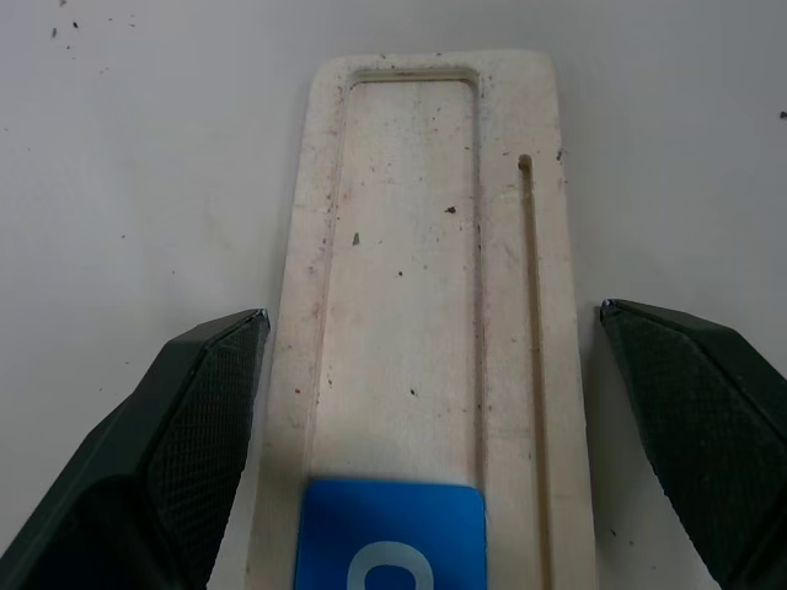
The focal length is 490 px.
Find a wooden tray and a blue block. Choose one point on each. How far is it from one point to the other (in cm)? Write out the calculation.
Wooden tray: pixel (427, 363), depth ≈ 9.3 cm
Blue block: pixel (373, 535), depth ≈ 8.0 cm
Gap in the image plane ≈ 2.9 cm
Depth gap = 9.3 − 8.0 = 1.3 cm
Straight-line distance = √(gap in the image plane² + depth gap²) = √(2.9² + 1.3²) = 3.2 cm
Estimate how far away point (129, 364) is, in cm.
10.2
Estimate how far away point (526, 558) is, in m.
0.078
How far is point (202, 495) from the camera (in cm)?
7.0
